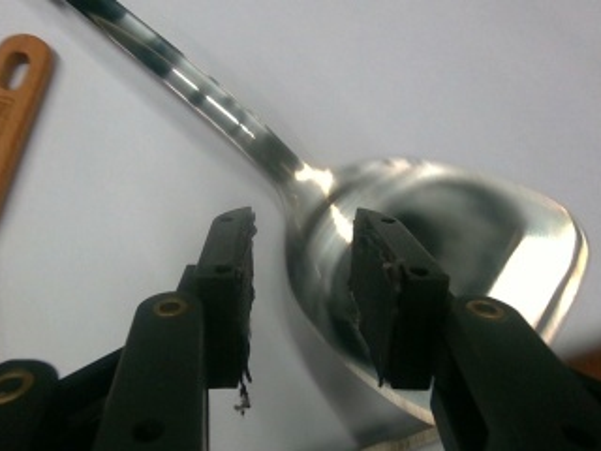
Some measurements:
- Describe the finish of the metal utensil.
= smooth and shiny, with bright reflections
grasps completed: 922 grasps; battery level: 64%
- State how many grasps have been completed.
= 922 grasps
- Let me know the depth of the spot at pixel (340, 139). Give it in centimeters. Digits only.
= 19.8
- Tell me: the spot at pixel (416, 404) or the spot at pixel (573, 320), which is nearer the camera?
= spot at pixel (416, 404)
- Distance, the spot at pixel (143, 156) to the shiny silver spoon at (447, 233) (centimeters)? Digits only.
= 13.7
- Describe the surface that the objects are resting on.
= a plain, pale whitish surface
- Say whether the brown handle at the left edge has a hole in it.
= yes, it has a hole
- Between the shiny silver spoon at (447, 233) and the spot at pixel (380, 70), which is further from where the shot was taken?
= spot at pixel (380, 70)
